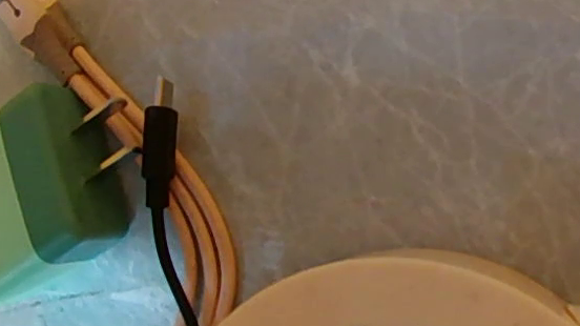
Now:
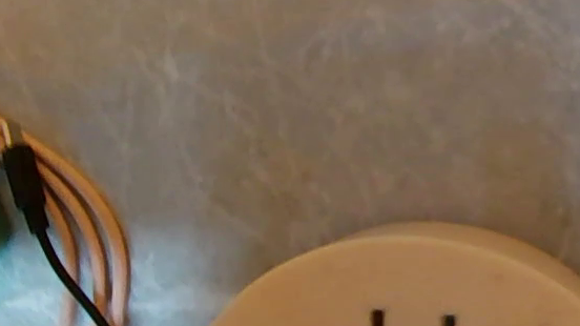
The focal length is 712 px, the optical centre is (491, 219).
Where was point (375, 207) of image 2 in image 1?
[565, 255]
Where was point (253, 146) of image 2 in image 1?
[440, 173]
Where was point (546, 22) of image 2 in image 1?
out of view
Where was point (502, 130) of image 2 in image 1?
out of view
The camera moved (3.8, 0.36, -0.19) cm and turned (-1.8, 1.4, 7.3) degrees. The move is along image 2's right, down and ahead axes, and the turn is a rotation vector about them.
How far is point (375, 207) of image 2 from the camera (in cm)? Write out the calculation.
Match in image 1: (565, 255)
Lens distortion: small
With the camera's turn undone = (565, 255) rotated by (1.8, -1.4, -7.3) degrees = (550, 224)
Disparity in x = 550 - 375 = 175 px
Pixels from centre = 550 - 491 = 59 px
Depth = (focal length * move right - pixels from centre * move ahead) / disparity = (712 * 3.8 - 59 * (-0.19)) / 175 = (2705.6 - (-11.21)) / 175 = 2716.81 / 175 = 15.5 cm
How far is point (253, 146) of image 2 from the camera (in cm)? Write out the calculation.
Match in image 1: (440, 173)
Lens distortion: too large to triangulate
Estimated depth: about 15.4 cm
